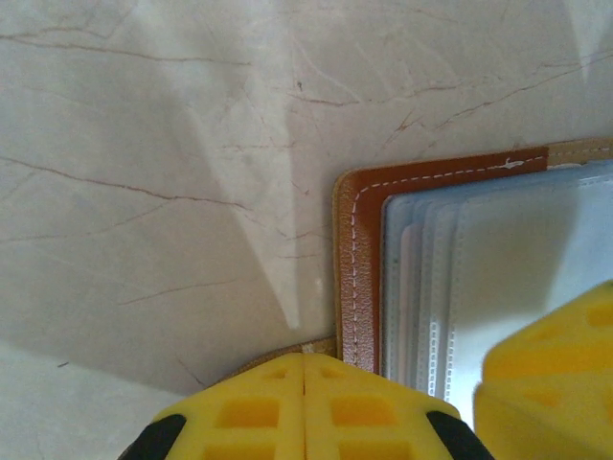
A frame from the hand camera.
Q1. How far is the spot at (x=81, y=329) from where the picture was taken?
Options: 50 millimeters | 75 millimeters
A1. 75 millimeters

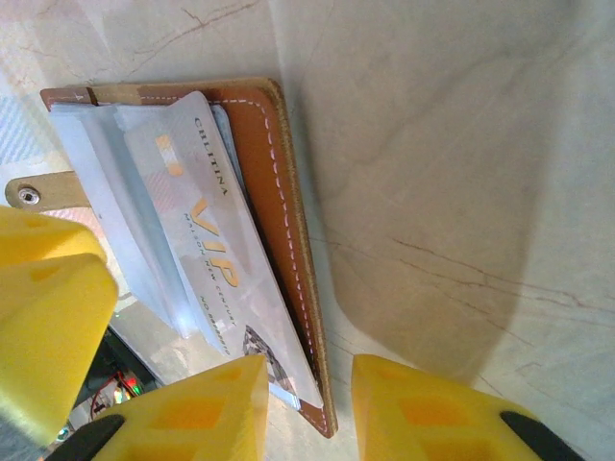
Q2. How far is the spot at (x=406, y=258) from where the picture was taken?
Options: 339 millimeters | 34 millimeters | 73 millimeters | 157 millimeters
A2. 73 millimeters

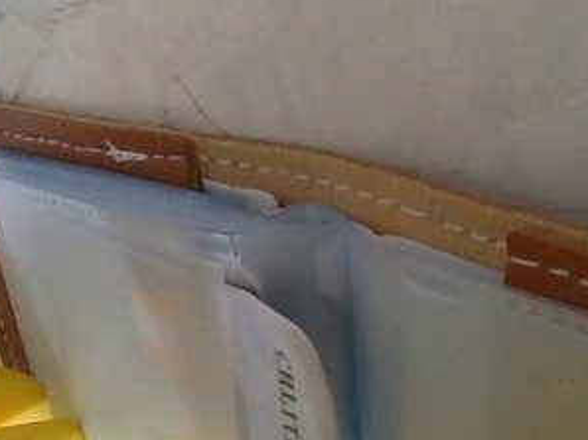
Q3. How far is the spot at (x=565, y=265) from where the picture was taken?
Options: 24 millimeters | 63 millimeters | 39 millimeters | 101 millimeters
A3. 63 millimeters

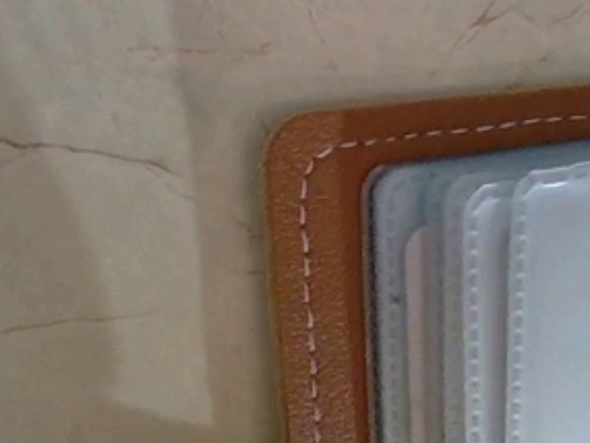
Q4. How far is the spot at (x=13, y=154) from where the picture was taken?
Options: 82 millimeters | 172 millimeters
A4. 82 millimeters

